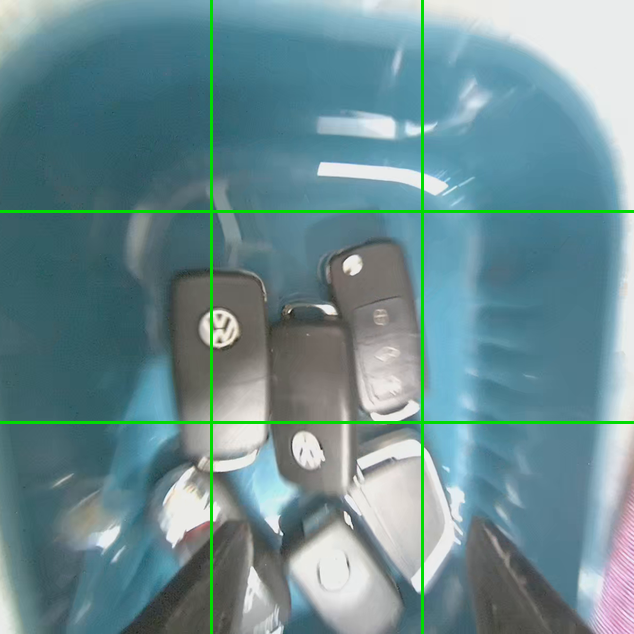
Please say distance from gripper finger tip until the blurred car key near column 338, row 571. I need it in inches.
2.5
